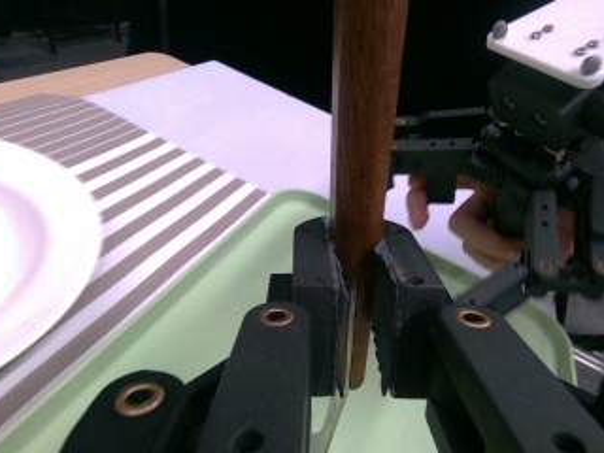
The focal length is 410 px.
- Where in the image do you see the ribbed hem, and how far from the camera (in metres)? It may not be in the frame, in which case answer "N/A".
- N/A
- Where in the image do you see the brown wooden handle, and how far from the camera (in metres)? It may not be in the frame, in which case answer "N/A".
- x=367, y=121, 0.076 m
